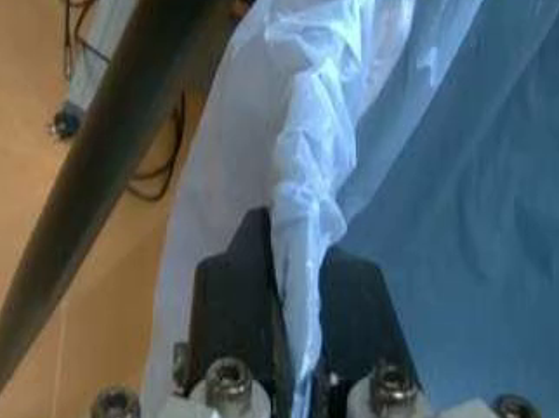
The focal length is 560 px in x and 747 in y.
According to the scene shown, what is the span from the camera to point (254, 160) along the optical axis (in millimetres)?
141

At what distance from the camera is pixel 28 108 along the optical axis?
939 millimetres

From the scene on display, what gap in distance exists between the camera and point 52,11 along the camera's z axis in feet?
3.39

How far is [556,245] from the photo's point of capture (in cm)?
21.8

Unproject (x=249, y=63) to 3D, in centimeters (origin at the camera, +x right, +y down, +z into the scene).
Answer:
(-0.8, -2.6, 13.7)

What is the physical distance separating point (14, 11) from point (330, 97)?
102.7 centimetres

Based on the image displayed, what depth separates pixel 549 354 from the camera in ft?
0.76

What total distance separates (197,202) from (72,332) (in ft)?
2.50

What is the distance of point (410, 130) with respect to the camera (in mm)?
180

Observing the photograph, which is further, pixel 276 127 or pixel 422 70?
pixel 422 70

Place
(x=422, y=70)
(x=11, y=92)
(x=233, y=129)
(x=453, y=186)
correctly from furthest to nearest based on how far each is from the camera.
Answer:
(x=11, y=92) → (x=453, y=186) → (x=422, y=70) → (x=233, y=129)

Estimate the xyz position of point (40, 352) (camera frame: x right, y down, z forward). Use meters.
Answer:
(-0.359, 0.162, 0.809)

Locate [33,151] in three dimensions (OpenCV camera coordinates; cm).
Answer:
(-41.4, -7.2, 91.8)

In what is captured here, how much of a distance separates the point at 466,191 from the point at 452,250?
20 mm

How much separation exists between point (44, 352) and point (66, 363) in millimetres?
36

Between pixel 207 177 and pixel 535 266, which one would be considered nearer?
pixel 207 177

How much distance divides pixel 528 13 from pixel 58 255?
0.37 meters

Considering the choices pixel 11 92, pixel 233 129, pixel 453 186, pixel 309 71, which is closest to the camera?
pixel 309 71

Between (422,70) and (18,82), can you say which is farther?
(18,82)

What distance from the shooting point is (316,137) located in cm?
11.8

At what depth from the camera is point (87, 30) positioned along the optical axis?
106.4cm

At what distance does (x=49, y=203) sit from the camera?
418 mm
